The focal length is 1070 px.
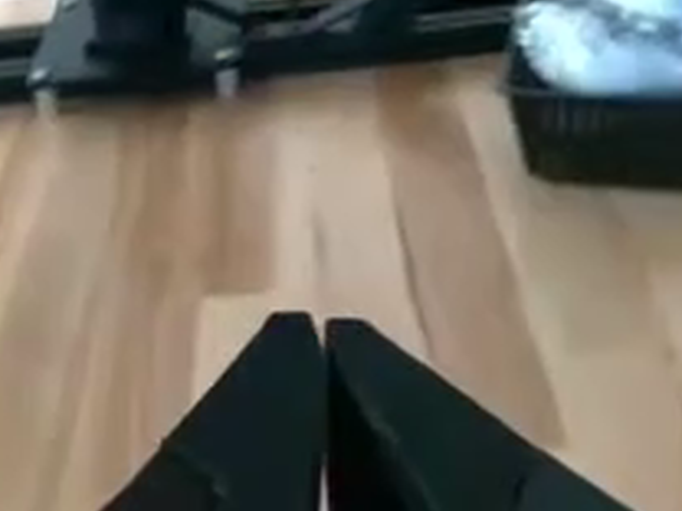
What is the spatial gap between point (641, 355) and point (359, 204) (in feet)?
0.504

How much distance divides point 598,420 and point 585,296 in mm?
70

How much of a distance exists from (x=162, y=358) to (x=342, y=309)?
0.077m

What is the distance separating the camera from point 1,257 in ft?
1.619

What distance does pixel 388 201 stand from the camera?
1.668ft

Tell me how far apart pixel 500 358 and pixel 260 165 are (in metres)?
0.184

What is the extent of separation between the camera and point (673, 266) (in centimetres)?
45.3

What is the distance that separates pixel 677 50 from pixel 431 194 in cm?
12.5

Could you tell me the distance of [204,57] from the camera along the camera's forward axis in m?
0.610

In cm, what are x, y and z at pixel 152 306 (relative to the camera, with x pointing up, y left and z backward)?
(-2.2, 8.2, -45.5)

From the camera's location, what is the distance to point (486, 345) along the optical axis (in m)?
0.421

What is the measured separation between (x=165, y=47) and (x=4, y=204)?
0.146m

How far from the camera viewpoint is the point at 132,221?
51.2 cm

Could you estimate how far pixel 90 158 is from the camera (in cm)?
56.4

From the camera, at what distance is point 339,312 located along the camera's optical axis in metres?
0.444

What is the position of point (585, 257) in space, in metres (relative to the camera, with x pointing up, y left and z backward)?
(0.000, -0.101, -0.462)

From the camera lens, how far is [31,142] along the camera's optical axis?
58.3cm

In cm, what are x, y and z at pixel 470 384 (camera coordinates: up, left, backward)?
(-4.7, -4.6, -40.5)
